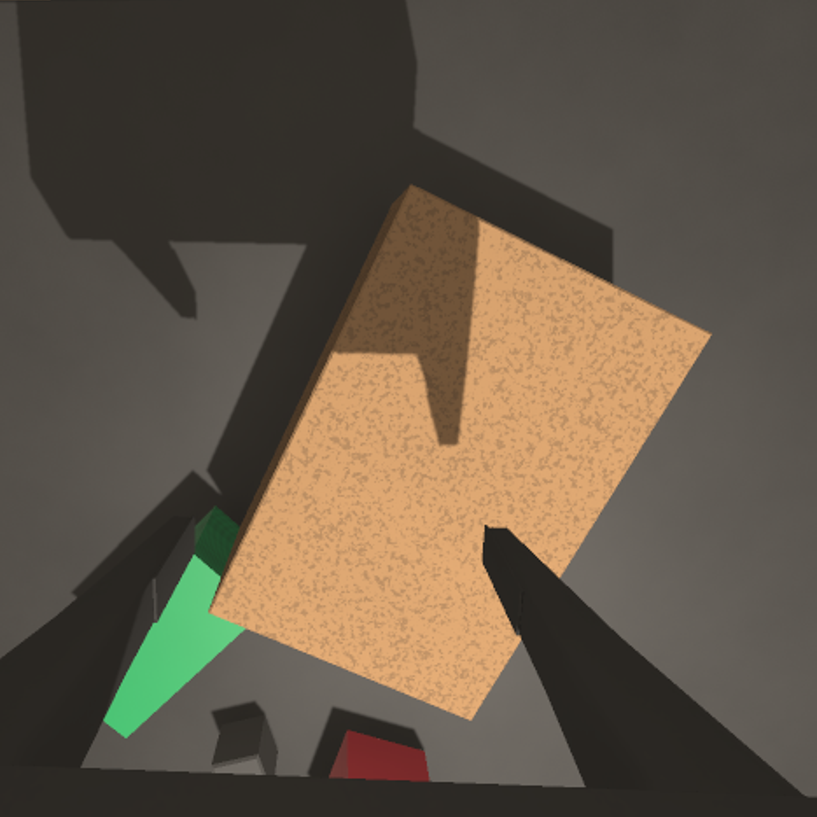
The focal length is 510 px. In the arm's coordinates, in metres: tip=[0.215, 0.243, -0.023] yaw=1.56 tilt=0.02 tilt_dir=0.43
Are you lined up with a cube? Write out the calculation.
Cube: pixel (245, 747)
Where the gripper would land: (339, 482)
Error right in the picture ≈ -0.040 m
Error up in the picture ≈ -0.157 m
Picture right, in the arm's axes = (cos(yaw), sin(yaw)) = (cos(1.56), sin(1.56)) = (0.011, 1.000)
Picture up, in the arm's axes = (-sin(yaw), cos(yaw)) = (-1.000, 0.011)
Move = error right · picture right + error up · picture up = -0.040 · (0.011, 1.000) + (-0.157) · (-1.000, 0.011) = (0.157, -0.042) m
Goal = tip + move = (0.215, 0.243) + (0.157, -0.042) = (0.372, 0.201) m
Length of the move = √(0.157² + (-0.042)²) = 0.163 m
Lined up (within 0.02 m)? 0.163 ≥ 0.02, so no
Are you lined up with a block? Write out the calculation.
Block: pixel (179, 630)
Where the gripper would land: (339, 482)
Error right in the picture ≈ -0.063 m
Error up in the picture ≈ -0.077 m
Picture right, in the arm's axes = (cos(yaw), sin(yaw)) = (cos(1.56), sin(1.56)) = (0.011, 1.000)
Picture up, in the arm's axes = (-sin(yaw), cos(yaw)) = (-1.000, 0.011)
Move = error right · picture right + error up · picture up = -0.063 · (0.011, 1.000) + (-0.077) · (-1.000, 0.011) = (0.076, -0.064) m
Goal = tip + move = (0.215, 0.243) + (0.076, -0.064) = (0.291, 0.179) m
Length of the move = √(0.076² + (-0.064)²) = 0.099 m
Lined up (within 0.02 m)? 0.099 ≥ 0.02, so no
